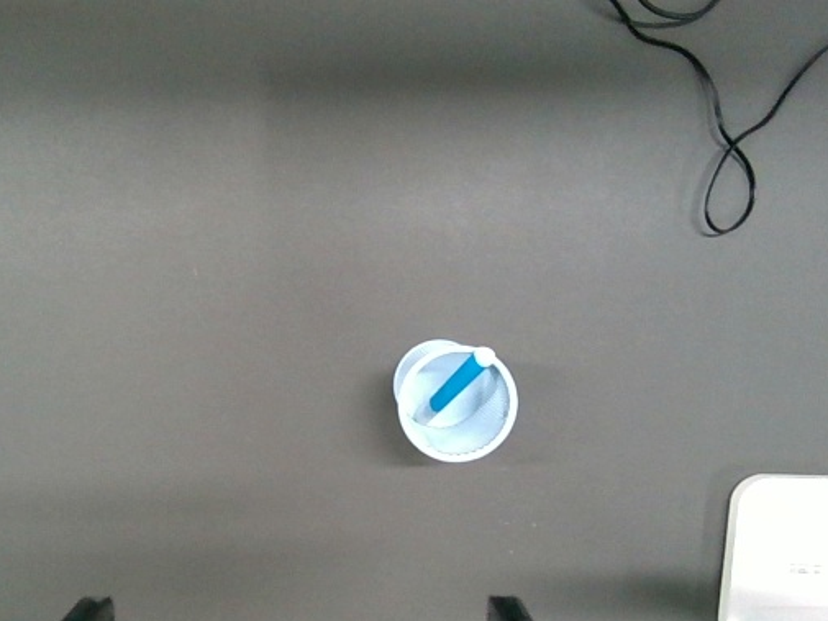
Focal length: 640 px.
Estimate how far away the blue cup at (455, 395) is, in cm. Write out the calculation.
Actual span ≈ 9.5 cm
Edge pixels: (444, 341), (469, 461)
Apparent span = √((469 − 444)² + (461 − 341)²) = 123 px
Depth = focal length × actual span / apparent span = 640 × 9.5 / 123 = 49.4 cm
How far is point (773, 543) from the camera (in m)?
0.572
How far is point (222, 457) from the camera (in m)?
0.597
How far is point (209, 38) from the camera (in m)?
0.544
